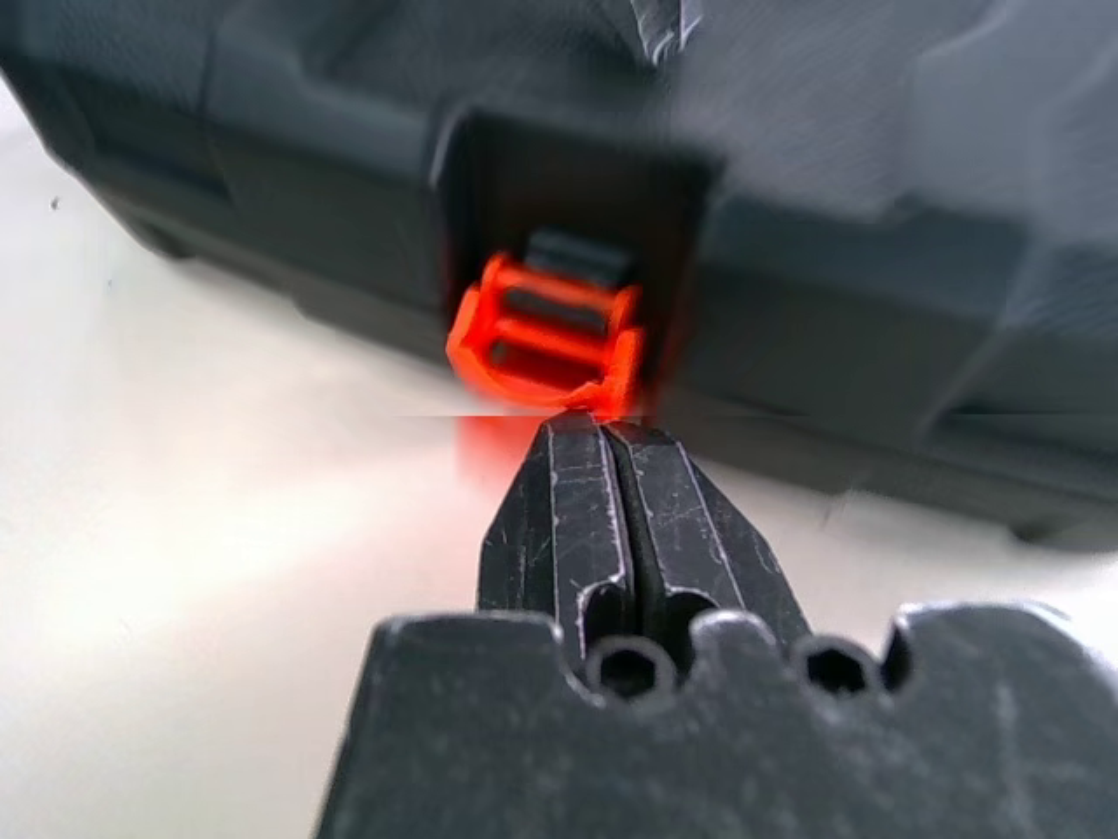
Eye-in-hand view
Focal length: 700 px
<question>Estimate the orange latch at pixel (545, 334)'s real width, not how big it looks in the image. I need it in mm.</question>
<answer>around 30mm</answer>
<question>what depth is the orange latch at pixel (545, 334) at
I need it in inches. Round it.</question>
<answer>around 4in</answer>
